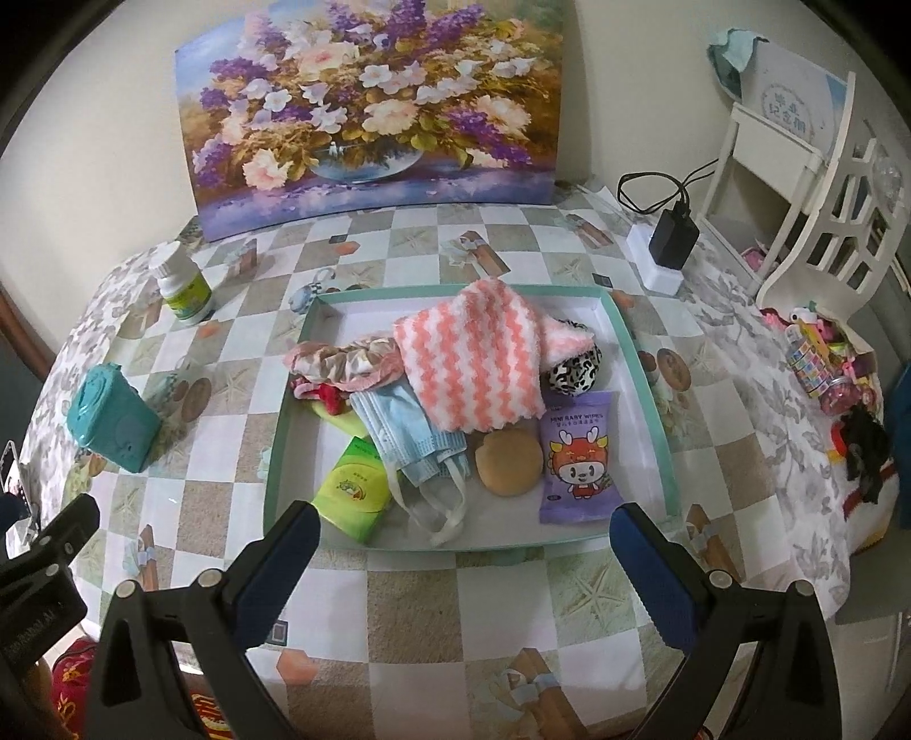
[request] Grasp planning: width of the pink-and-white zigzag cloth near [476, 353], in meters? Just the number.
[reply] 0.118
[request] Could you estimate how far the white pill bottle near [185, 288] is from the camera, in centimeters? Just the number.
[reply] 30.4
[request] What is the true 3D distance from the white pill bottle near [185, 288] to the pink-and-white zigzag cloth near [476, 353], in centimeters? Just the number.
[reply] 36.0
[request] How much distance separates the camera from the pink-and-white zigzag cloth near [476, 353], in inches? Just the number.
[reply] 9.2
